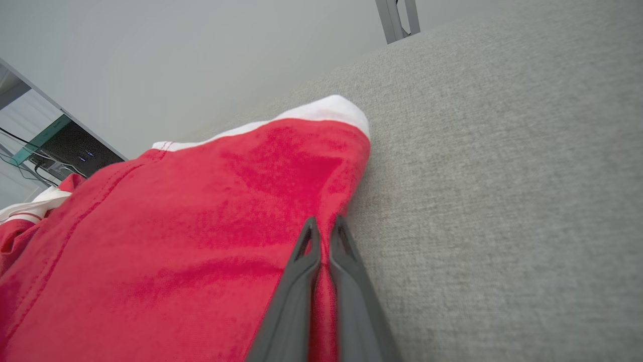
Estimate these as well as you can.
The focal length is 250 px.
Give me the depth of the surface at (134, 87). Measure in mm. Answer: Approximately 659 millimetres
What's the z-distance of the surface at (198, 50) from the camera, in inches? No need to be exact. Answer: Approximately 22 inches
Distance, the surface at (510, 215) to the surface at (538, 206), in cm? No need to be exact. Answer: Approximately 1 centimetre
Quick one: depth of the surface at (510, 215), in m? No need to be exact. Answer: Approximately 0.09 metres
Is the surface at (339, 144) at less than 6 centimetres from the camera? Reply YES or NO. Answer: NO
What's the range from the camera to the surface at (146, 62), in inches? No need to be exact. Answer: Approximately 24 inches
